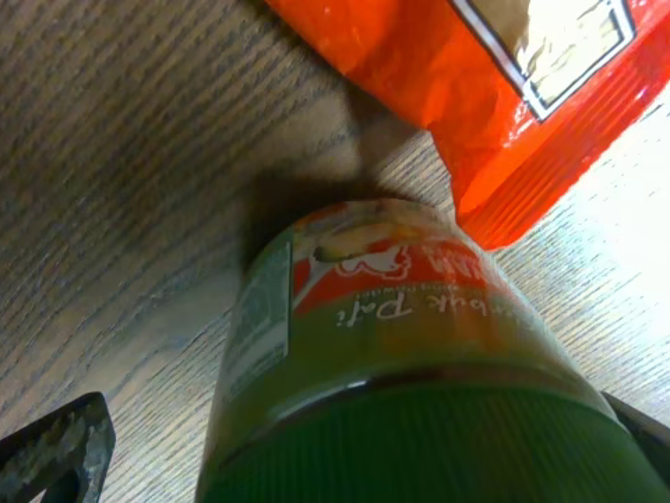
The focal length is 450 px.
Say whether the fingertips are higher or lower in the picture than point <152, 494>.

In the picture, the fingertips appear higher than point <152, 494>.

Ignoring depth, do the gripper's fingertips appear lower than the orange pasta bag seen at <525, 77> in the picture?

Yes.

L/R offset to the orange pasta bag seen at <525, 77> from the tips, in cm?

About 2.6 centimetres right.

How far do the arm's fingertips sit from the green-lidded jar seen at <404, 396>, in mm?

Around 49 millimetres, I'd say.

